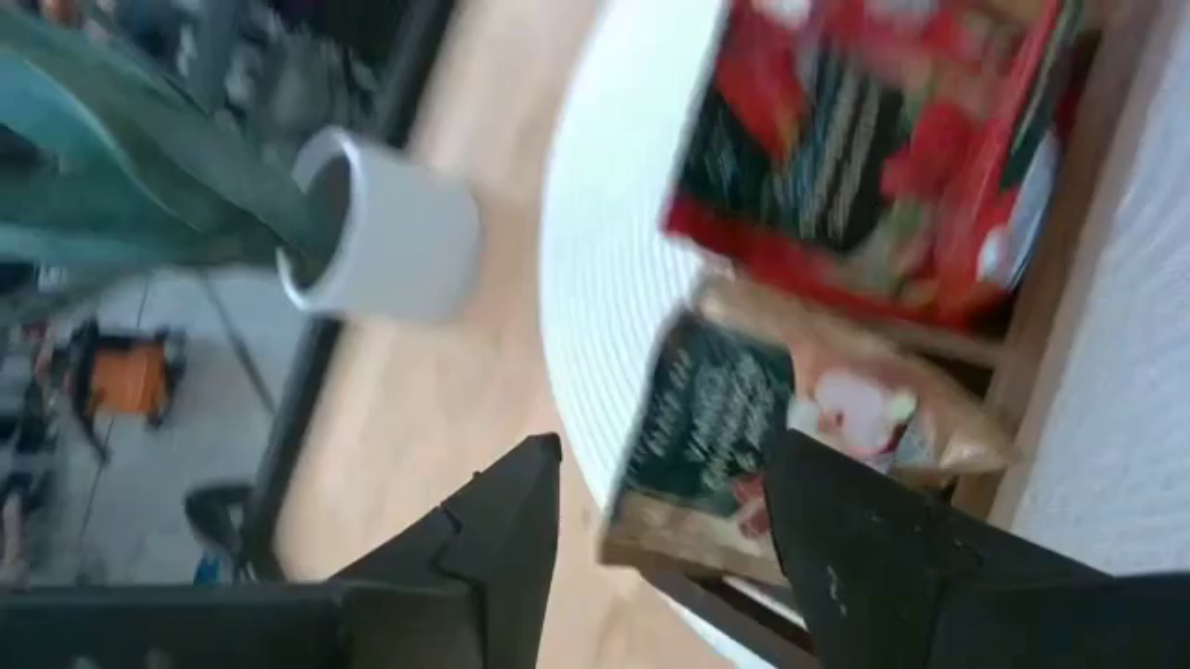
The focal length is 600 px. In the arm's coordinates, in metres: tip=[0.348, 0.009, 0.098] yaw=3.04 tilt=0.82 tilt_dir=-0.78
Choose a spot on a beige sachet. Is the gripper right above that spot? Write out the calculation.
Beige sachet: pixel (716, 446)
Where the gripper would land: (856, 434)
Offset right in the image: about -0.010 m
Offset up in the image: about -0.001 m
Image right, in the arm's axes = (cos(yaw), sin(yaw)) = (cos(3.04), sin(3.04)) = (-0.995, 0.101)
Image up, in the arm's axes = (-sin(yaw), cos(yaw)) = (-0.101, -0.995)
Move = offset right * image right + offset up * image up = -0.010 * (-0.995, 0.101) + (-0.001) * (-0.101, -0.995) = (0.010, 0.000) m
New position = tip + move = (0.348, 0.009) + (0.010, 0.000) = (0.358, 0.009) m
Distance to move = sqrt(0.010^2 + 0.000^2) = 0.010 m
Lined up (within 0.02 m)? 0.010 < 0.02, so yes
